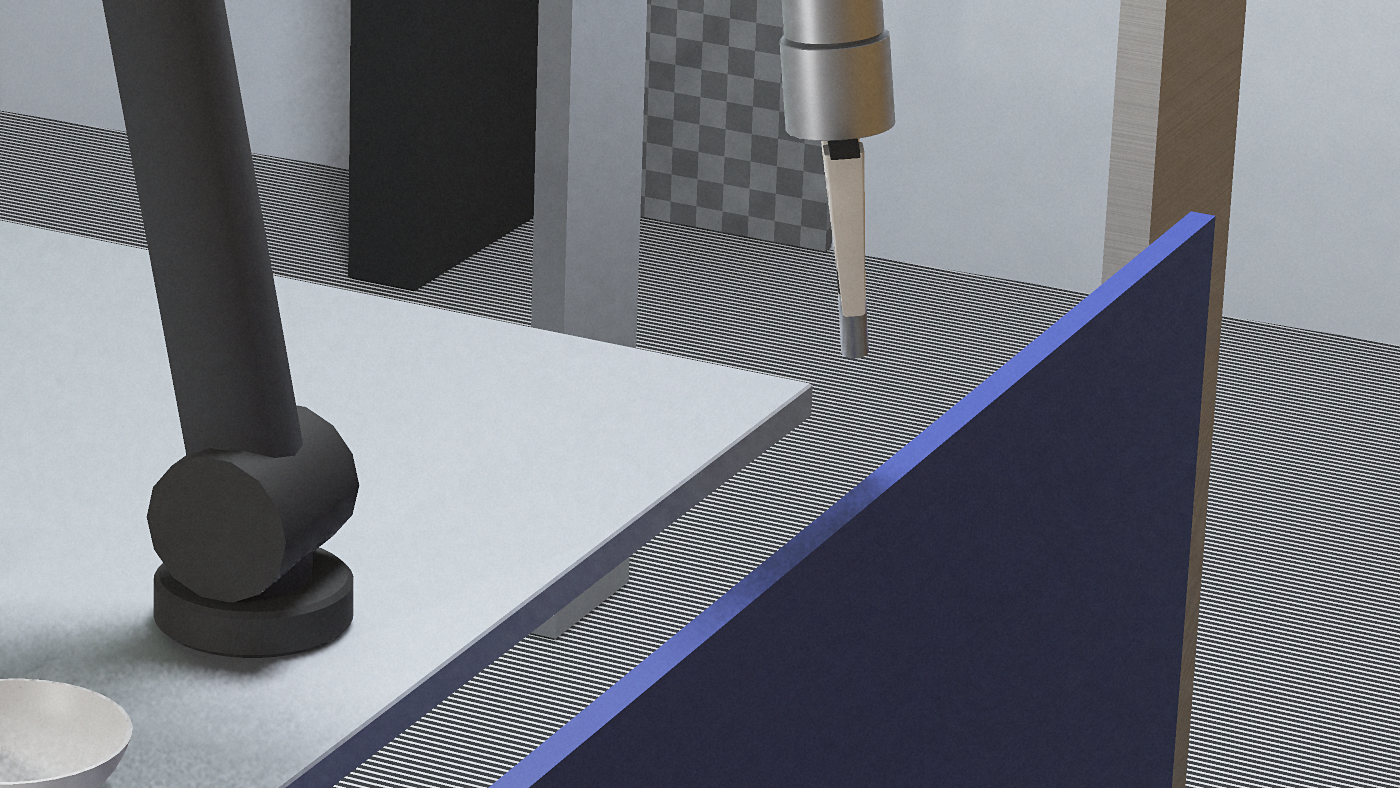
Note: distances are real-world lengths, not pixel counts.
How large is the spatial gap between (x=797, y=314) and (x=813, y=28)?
3033 millimetres

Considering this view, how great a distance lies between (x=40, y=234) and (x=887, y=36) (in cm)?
126.6

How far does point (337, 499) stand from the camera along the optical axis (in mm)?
3455

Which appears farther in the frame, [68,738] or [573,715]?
[573,715]

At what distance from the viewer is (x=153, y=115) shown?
333.3cm

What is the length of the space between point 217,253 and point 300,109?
3294 mm

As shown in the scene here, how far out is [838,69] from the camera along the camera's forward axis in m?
3.142

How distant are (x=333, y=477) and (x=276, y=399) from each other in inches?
3.15

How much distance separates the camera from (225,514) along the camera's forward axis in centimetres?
339.6

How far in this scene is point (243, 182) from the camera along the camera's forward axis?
336.3 centimetres

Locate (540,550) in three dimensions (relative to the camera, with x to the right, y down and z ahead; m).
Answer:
(-0.117, 0.115, 3.619)

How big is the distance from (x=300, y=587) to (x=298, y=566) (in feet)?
0.055

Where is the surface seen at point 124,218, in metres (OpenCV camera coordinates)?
(-0.749, -0.228, 6.419)

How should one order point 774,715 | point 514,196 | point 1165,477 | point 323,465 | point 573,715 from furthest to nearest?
point 514,196, point 573,715, point 1165,477, point 323,465, point 774,715

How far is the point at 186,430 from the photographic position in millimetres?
3416

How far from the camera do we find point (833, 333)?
20.051 feet

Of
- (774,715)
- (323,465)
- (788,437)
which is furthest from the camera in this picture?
(788,437)

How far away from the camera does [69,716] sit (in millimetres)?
3251

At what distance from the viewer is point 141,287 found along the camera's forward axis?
4109 millimetres

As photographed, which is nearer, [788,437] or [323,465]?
[323,465]

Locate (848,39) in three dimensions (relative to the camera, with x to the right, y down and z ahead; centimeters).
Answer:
(9.5, -22.6, 314.1)

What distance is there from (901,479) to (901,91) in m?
3.071
